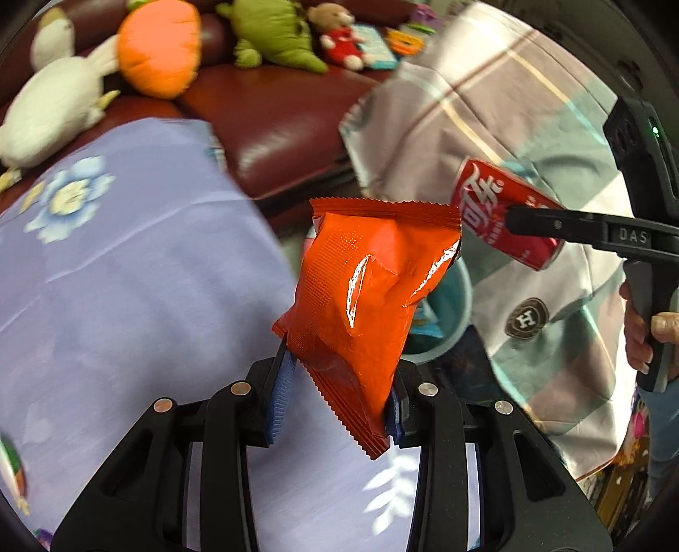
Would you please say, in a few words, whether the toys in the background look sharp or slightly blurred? Slightly blurred
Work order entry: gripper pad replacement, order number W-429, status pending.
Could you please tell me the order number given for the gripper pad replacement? W-429
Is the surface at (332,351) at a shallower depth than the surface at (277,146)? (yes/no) Yes
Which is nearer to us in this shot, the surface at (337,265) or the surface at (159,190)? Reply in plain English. It looks like the surface at (337,265) is nearer.
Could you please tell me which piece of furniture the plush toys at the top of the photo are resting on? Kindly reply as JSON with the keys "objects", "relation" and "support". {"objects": "plush toys", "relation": "on", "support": "dark red sofa"}
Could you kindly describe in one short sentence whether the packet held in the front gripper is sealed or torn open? The packet appears to be sealed.
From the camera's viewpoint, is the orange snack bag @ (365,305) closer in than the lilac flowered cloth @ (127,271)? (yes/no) Yes
